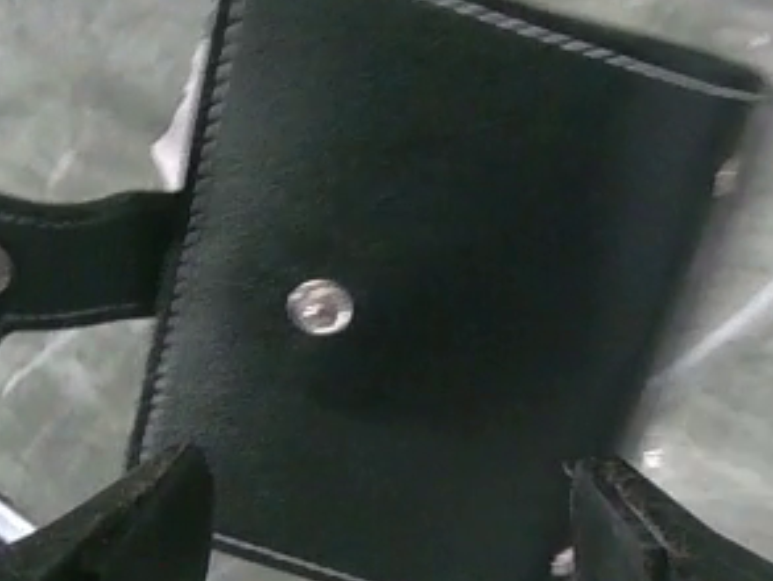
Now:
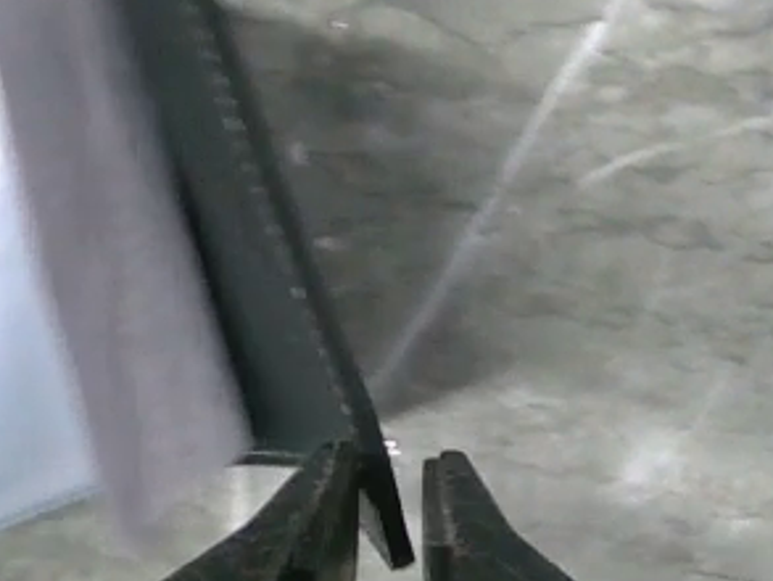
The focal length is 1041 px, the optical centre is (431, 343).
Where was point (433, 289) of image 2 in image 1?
[758, 296]
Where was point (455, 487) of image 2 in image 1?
on the gripper
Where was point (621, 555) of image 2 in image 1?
out of view
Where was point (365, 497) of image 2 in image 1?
moved
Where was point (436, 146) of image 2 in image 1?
out of view
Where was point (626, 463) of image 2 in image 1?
out of view
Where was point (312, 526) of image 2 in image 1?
on the gripper
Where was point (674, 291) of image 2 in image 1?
out of view
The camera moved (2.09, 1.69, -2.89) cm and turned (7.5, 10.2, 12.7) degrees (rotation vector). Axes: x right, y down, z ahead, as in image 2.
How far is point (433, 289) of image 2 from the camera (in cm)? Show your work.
In image 1: (758, 296)
Lens distortion: small
With the camera's turn undone = (758, 296) rotated by (-7.5, -10.2, -12.7) degrees = (562, 383)
Parallax in x = 562 - 433 = 129 px
Pixels from centre = 562 - 431 = 131 px
Depth = (focal length × move right - pixels from centre × move ahead) / parallax = (1041 × 2.09 - 131 × (-2.89)) / 129 = (2175.69 - (-378.59)) / 129 = 2554.28 / 129 = 19.8 cm
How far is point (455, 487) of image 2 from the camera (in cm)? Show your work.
In image 1: it moves with the camera, so can't triangulate
Depth by eye ≈ 12.5 cm
